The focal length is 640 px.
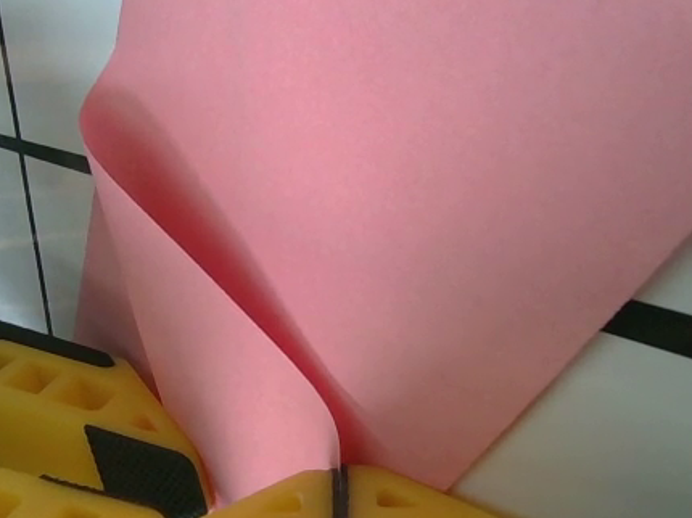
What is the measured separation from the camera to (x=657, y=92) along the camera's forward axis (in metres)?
0.054

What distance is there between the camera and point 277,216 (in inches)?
3.69

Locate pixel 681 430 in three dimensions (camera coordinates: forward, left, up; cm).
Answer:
(5.9, -3.1, -1.6)

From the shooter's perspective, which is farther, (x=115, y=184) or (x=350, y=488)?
(x=115, y=184)

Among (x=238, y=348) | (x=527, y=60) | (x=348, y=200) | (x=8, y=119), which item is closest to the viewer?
(x=527, y=60)

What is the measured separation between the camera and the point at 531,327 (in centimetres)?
6.7

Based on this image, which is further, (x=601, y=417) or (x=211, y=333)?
(x=211, y=333)

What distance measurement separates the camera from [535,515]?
0.073 m

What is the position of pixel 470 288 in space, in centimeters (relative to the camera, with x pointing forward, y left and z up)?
(7.2, -1.4, -0.3)

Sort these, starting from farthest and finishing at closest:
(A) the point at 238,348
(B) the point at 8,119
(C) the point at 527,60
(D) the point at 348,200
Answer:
(B) the point at 8,119, (A) the point at 238,348, (D) the point at 348,200, (C) the point at 527,60

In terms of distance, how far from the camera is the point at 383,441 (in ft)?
0.289

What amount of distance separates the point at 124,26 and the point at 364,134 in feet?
0.198

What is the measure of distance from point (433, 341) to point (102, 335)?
0.339 feet

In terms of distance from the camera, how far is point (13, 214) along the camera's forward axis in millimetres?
182

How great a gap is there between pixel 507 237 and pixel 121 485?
90 millimetres

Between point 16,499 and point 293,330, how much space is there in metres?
0.050

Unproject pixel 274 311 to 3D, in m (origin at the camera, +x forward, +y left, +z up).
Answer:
(0.099, 0.011, -0.008)

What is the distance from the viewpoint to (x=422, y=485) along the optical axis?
83 millimetres

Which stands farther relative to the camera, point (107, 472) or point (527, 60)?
point (107, 472)

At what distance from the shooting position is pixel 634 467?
6.3cm

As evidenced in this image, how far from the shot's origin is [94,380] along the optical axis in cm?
13.0

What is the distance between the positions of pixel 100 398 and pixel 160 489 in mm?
25
